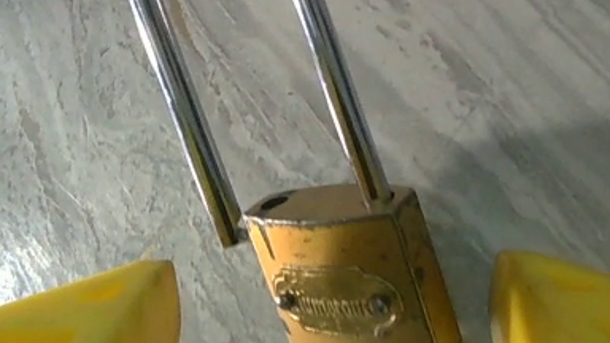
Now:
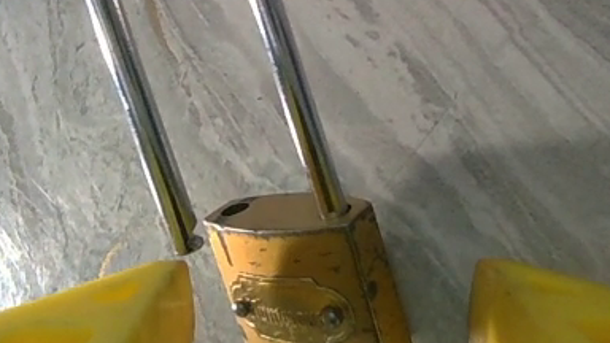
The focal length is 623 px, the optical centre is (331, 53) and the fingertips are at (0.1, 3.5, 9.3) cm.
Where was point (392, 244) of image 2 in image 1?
[433, 232]
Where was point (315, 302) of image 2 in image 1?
[362, 291]
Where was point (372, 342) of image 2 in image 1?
[421, 328]
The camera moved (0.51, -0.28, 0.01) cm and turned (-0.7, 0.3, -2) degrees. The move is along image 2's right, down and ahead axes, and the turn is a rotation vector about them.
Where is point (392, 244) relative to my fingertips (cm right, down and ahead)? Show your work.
Same point in image 1: (433, 232)
Lens distortion: small
Without the rotation = (433, 232) rotated by (0.7, -0.3, 2) degrees = (423, 227)
Disparity in x = 423 − 392 = 31 px
Pixels from centre = 423 − 331 = 92 px
Depth = (focal length × move right − pixels from centre × move ahead) / disparity = (623 × 0.51 − 92 × 0.01) / 31 = (317.73 − 0.92) / 31 = 316.81 / 31 = 10.2 cm
Right of the camera = (x − centre x) × depth / focal length = (392 − 331) × 10.2 / 623 = 1.0 cm
Down from the camera = (y − centre y) × depth / focal length = (244 − 53) × 10.2 / 623 = 3.1 cm
Offset = (right, down, depth) − fingertips = (1.0, 3.1, 10.2) − (0.1, 3.5, 9.3) = (0.9, -0.4, 0.9) cm
Is that point where the fingertips would close? maybe
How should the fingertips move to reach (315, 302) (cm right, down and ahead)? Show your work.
Same point in image 1: (362, 291)
Lens distortion: small
Without the rotation = (362, 291) rotated by (0.7, -0.3, 2) degrees = (350, 283)
Disparity in x = 350 − 315 = 35 px
Pixels from centre = 350 − 331 = 19 px
Depth = (focal length × move right − pixels from centre × move ahead) / disparity = (623 × 0.51 − 19 × 0.01) / 35 = (317.73 − 0.19) / 35 = 317.54 / 35 = 9.1 cm
Right of the camera = (x − centre x) × depth / focal length = (315 − 331) × 9.1 / 623 = -0.2 cm
Down from the camera = (y − centre y) × depth / focal length = (302 − 53) × 9.1 / 623 = 3.6 cm
Offset = (right, down, depth) − fingertips = (-0.2, 3.6, 9.1) − (0.1, 3.5, 9.3) = (-0.3, 0.1, -0.2) cm
Is that point where the fingertips would close? yes
